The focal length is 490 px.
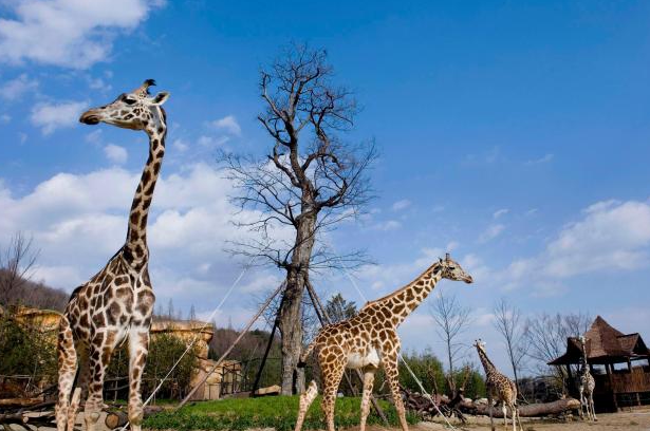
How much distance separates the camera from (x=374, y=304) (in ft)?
31.1

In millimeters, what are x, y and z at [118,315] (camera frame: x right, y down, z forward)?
(-2147, 1041, 5091)

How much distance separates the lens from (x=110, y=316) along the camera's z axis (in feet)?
16.7

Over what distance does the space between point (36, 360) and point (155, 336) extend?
28.0ft

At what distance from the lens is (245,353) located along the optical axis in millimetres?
39727

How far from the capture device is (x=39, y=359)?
23.5m

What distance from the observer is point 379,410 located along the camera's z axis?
12229 millimetres

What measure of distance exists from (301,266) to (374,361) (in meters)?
6.91

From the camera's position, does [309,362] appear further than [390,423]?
Yes

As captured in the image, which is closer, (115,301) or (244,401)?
(115,301)

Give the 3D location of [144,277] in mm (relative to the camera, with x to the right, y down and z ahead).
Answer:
(-2002, 686, 5417)

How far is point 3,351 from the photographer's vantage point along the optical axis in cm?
2261

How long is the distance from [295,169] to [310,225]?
7.23ft

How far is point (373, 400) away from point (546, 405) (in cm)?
1153

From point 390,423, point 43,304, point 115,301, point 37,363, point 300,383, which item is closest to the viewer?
point 115,301

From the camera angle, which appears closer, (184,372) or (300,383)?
(300,383)

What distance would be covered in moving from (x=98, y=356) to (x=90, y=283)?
39.8 inches

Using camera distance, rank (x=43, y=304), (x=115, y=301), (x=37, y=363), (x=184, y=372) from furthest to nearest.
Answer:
(x=43, y=304), (x=184, y=372), (x=37, y=363), (x=115, y=301)

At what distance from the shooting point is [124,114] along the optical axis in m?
5.51

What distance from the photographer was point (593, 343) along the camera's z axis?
83.6ft

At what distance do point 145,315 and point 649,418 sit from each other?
2102 centimetres

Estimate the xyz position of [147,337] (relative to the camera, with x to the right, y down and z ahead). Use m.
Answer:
(-1.90, 1.31, 5.24)

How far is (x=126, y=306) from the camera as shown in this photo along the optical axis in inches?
202
